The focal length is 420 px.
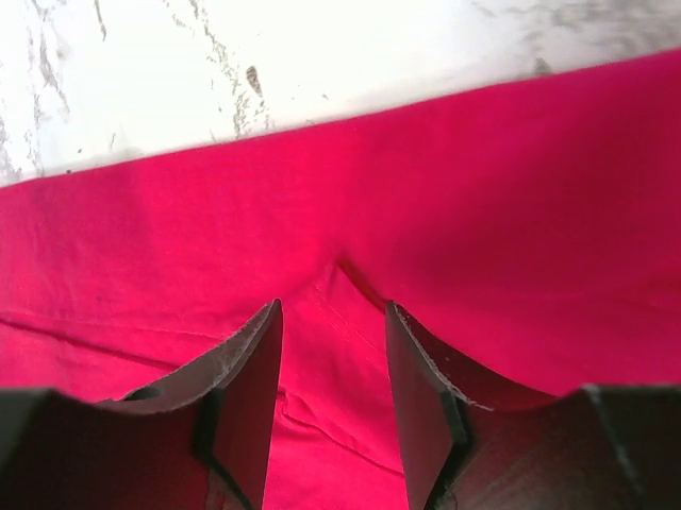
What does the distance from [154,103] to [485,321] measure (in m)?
0.212

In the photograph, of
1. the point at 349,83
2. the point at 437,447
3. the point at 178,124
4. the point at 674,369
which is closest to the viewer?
the point at 437,447

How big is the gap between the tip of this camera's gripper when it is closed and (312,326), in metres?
0.057

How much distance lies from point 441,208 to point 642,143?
65mm

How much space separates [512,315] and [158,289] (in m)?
0.213

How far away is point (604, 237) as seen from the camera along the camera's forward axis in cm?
13.2

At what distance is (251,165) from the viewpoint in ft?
0.677

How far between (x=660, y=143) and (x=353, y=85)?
0.361ft

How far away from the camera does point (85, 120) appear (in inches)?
10.81

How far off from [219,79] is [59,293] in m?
0.244

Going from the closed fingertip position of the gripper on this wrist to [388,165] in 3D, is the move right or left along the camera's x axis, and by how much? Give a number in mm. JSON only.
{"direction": "right", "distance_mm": 22}

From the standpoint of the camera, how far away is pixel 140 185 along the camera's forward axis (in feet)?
0.836

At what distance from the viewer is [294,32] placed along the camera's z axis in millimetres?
183

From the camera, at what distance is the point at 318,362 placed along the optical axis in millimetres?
207

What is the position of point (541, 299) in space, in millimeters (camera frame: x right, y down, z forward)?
(72, 15, 148)

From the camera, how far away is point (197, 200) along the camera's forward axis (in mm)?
232

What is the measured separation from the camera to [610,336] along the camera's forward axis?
0.459ft

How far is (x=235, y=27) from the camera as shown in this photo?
19.8cm

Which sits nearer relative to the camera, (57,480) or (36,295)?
(57,480)

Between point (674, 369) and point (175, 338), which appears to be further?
point (175, 338)

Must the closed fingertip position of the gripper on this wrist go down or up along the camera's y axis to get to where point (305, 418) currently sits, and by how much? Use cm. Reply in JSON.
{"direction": "down", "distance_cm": 6.6}

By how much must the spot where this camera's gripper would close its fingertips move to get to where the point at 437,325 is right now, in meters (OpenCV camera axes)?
(0.043, 0.008, 0.023)

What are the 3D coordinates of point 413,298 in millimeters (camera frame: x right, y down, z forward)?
(31, 18, 174)

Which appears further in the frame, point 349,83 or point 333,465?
point 333,465

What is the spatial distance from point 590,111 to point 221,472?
14.0cm

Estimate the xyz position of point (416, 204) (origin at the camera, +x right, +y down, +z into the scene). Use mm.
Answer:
(31, -20, 165)

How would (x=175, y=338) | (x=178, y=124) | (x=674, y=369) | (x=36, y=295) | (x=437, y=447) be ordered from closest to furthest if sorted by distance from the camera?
(x=437, y=447)
(x=674, y=369)
(x=178, y=124)
(x=175, y=338)
(x=36, y=295)
